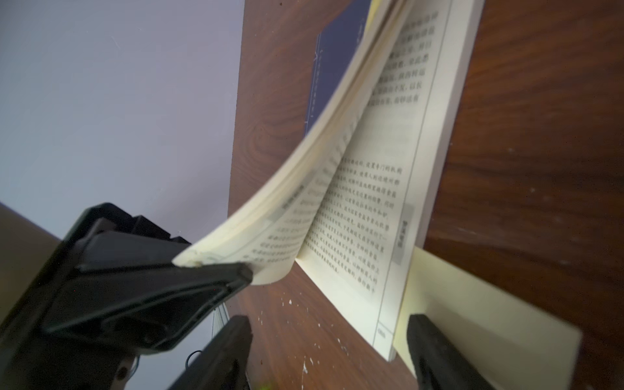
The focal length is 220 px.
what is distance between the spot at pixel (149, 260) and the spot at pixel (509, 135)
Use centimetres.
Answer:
17.7 cm
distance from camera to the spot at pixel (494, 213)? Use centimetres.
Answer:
8.5 cm
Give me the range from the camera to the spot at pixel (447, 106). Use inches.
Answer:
3.9 in
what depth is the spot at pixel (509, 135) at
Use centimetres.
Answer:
8.3 cm
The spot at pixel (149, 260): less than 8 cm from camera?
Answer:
no
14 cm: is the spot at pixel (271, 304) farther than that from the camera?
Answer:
yes
